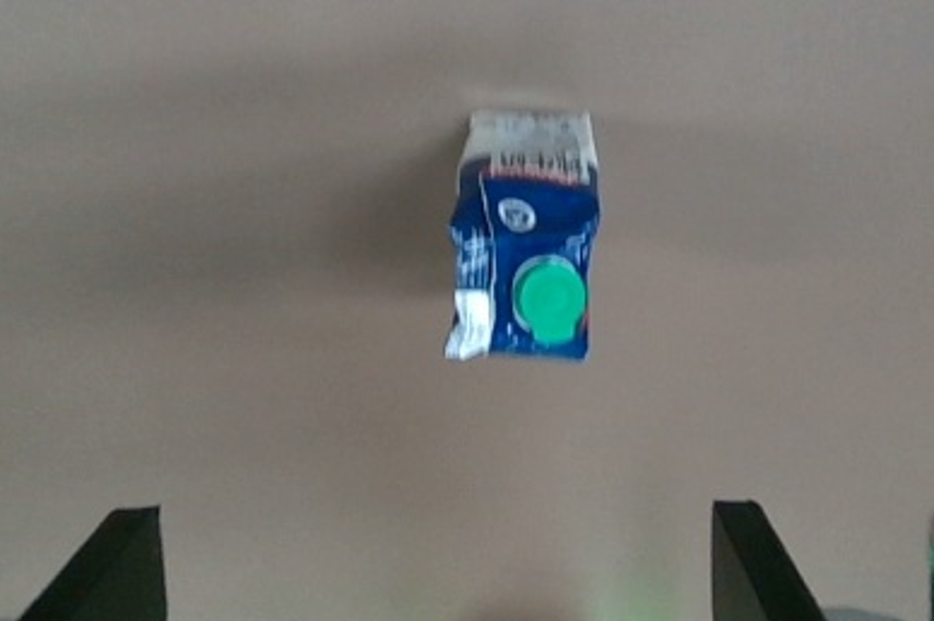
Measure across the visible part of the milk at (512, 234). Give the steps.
True size ≈ 6.5 cm
Endpoints: (450, 231), (594, 239)
Apparent size = √((594 - 450)² + (239 - 231)²) = 144 px
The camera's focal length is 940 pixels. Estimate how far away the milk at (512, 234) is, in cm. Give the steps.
Distance from the camera = focal length × true size / apparent size = 940 × 6.5 / 144 = 42.4 cm
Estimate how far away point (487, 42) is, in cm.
57.8
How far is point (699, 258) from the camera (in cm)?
61.9
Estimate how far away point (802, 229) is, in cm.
61.2
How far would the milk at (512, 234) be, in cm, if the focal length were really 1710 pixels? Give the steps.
Distance from the camera = focal length × true size / apparent size = 1710 × 6.5 / 144 = 77.2 cm
